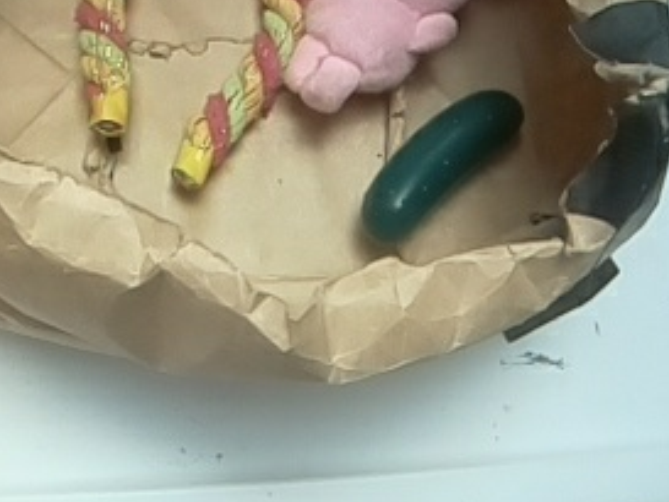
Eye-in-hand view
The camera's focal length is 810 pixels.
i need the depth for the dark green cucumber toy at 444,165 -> 0.273 m
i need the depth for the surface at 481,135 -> 0.278 m
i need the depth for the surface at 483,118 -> 0.279 m
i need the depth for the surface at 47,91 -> 0.271 m
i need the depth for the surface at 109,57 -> 0.270 m
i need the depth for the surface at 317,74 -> 0.278 m
